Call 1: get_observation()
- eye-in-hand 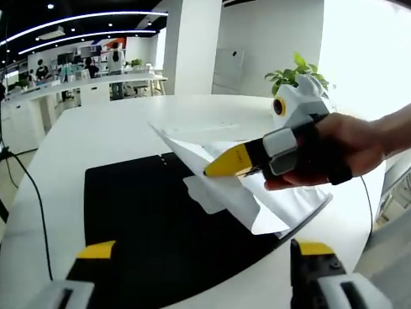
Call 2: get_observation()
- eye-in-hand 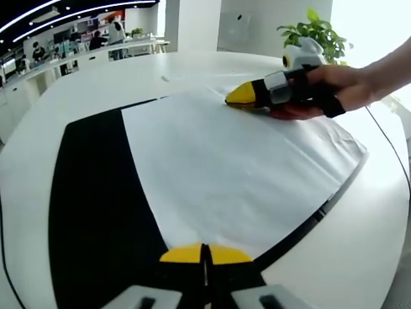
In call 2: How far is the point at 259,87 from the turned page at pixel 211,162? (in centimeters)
About 14.1 cm.
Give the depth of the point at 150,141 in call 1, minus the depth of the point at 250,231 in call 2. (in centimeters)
35.8 cm.
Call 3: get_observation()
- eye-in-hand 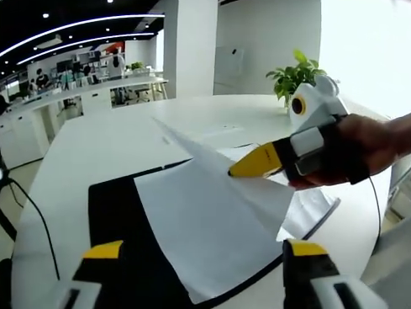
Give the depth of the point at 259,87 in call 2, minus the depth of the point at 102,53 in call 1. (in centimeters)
-335.7 cm.
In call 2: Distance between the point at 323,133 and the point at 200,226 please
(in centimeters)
About 25.3 cm.
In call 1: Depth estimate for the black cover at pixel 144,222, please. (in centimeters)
About 24.5 cm.
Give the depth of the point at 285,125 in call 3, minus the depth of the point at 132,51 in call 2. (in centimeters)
-258.6 cm.
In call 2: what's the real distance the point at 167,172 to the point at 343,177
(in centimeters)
About 21.3 cm.
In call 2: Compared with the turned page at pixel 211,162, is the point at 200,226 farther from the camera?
Nope.
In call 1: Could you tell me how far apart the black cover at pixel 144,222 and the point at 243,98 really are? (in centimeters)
About 124.3 cm.
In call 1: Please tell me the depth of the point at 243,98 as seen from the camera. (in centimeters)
About 129.8 cm.
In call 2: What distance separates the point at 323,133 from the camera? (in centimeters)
About 24.9 cm.
